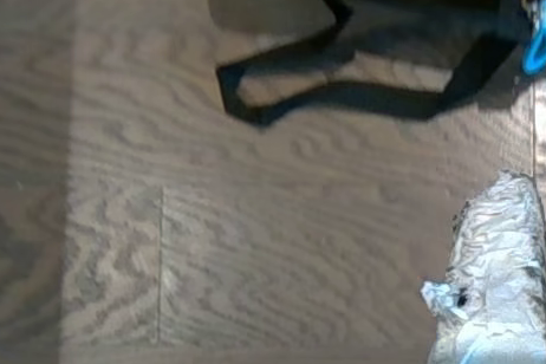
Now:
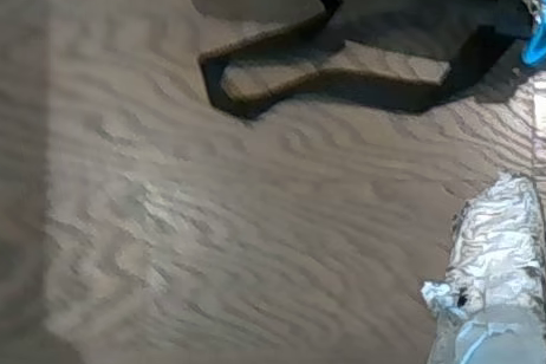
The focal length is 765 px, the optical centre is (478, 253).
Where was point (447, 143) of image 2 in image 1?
[451, 147]
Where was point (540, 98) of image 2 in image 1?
[540, 106]
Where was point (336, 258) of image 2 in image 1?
[344, 258]
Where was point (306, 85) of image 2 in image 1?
[317, 93]
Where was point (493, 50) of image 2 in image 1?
[494, 58]
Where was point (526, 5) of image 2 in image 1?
[526, 11]
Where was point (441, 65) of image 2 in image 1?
[445, 74]
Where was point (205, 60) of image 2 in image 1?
[221, 70]
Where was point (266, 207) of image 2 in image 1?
[277, 209]
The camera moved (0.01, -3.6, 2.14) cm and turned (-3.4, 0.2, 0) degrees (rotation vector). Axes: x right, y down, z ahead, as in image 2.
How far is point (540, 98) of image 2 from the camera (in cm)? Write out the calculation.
Same point in image 1: (540, 106)
Lens distortion: small
With the camera's turn undone = (540, 106) rotated by (3.4, -0.2, 0) degrees = (538, 58)
Parallax in y = 58 - 98 = -40 px
Pixels from centre = 58 - 253 = -195 px
Depth = (focal length * move down - pixels from centre * move ahead) / parallax = (765 * (-3.6) - (-195) * 2.14) / (-40) = (-2754 - (-417.3)) / (-40) = -2336.7 / (-40) = 58.4 cm
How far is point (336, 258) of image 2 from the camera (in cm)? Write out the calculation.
Same point in image 1: (344, 258)
Lens distortion: small
With the camera's turn undone = (344, 258) rotated by (3.4, -0.2, 0) degrees = (341, 213)
Parallax in y = 213 - 258 = -45 px
Pixels from centre = 213 - 253 = -40 px
Depth = (focal length * move down - pixels from centre * move ahead) / parallax = (765 * (-3.6) - (-40) * 2.14) / (-45) = (-2754 - (-85.6)) / (-45) = -2668.4 / (-45) = 59.3 cm
